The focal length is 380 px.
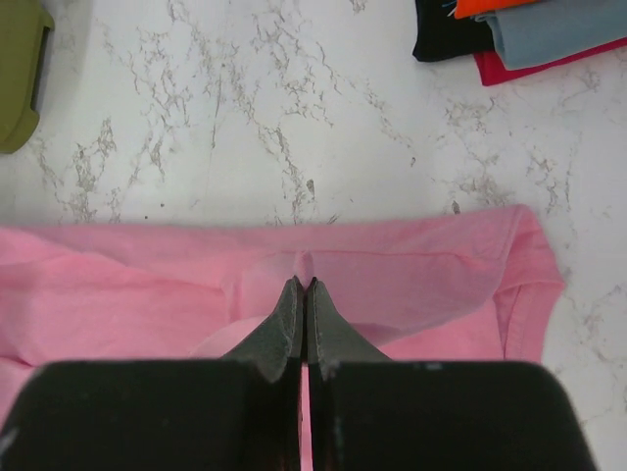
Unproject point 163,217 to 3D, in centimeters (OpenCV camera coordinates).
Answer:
(-15.6, -2.0, 40.0)

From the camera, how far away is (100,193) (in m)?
0.435

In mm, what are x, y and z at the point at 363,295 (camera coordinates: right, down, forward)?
(43, 49, 316)

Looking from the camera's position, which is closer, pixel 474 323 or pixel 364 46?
pixel 474 323

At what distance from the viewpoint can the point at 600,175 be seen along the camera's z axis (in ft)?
0.933

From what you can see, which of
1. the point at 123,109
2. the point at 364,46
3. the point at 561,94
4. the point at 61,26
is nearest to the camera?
the point at 561,94

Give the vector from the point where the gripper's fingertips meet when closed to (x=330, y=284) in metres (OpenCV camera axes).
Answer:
(0.018, 0.020, 0.178)

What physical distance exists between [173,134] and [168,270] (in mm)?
150

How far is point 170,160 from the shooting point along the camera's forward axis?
0.414 meters

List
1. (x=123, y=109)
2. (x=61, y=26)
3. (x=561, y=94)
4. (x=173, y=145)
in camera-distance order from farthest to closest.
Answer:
(x=61, y=26)
(x=123, y=109)
(x=173, y=145)
(x=561, y=94)

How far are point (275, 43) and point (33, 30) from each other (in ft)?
1.143

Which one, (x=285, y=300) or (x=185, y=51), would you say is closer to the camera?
(x=285, y=300)

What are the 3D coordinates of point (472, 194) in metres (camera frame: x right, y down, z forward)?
(0.130, -0.034, 0.309)

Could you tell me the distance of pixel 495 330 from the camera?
27.7cm

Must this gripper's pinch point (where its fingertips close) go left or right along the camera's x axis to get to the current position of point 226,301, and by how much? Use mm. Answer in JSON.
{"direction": "left", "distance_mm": 79}

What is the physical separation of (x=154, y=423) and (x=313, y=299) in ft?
0.295

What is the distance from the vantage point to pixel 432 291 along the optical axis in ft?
0.977

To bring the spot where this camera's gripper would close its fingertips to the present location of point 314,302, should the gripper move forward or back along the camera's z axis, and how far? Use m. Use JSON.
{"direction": "back", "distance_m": 0.033}

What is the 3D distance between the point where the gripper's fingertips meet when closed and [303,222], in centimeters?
20.4

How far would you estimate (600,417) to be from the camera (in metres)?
0.254

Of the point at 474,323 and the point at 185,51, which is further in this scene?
the point at 185,51

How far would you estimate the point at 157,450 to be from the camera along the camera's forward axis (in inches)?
1.16

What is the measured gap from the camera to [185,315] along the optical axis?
378 millimetres

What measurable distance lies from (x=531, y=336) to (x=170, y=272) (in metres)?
0.322

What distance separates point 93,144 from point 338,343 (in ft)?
1.560

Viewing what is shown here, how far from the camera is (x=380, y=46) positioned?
0.364 m
